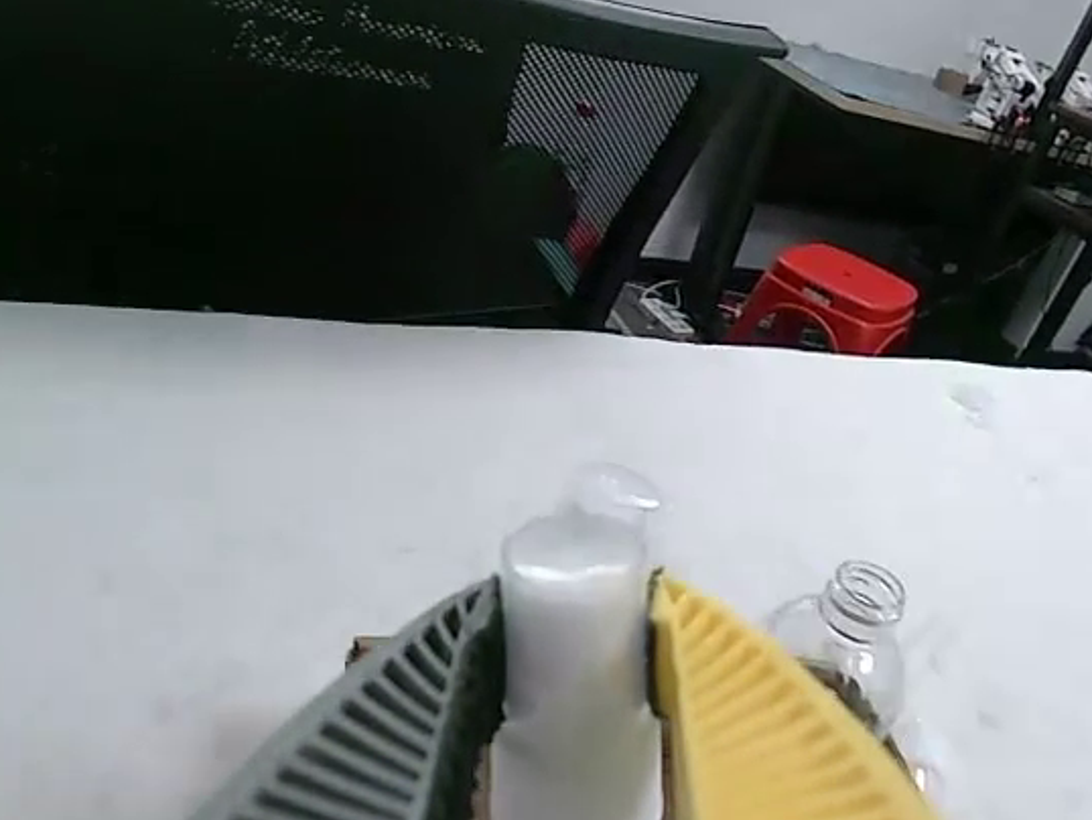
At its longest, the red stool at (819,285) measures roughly 0.293 meters.
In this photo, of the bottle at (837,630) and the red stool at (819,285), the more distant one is the red stool.
